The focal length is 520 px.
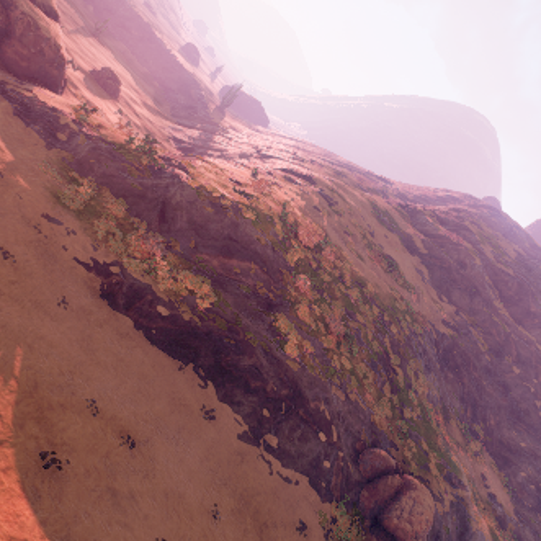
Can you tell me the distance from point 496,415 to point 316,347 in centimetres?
2200

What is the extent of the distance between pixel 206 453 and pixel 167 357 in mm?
3993

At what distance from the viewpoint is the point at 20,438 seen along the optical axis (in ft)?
42.6

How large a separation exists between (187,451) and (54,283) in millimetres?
7128

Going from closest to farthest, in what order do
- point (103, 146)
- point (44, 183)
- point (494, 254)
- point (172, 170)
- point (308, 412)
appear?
point (44, 183)
point (308, 412)
point (103, 146)
point (172, 170)
point (494, 254)

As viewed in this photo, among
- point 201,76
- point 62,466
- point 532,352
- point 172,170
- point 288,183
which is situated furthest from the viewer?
point 201,76

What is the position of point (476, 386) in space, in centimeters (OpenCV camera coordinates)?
(1616, 902, 3942)

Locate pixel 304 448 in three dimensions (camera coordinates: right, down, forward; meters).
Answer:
(1.55, 7.47, 22.11)

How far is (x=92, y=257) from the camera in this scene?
20568mm

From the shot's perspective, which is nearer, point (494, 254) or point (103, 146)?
point (103, 146)

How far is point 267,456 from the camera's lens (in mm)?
20690

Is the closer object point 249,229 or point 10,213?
point 10,213

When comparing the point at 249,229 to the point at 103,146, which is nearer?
the point at 103,146

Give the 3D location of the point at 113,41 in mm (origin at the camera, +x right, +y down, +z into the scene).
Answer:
(-18839, -28135, 65989)

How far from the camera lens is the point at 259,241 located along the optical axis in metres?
27.0

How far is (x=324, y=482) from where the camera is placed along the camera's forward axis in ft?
72.4

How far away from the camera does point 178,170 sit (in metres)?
27.0

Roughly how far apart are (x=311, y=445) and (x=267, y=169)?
70.2 ft

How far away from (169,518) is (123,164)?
637 inches

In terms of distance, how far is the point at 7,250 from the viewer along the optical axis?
17.5 metres

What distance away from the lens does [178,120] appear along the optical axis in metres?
60.0

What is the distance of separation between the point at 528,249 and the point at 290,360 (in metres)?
53.7

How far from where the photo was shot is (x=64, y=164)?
2340 cm
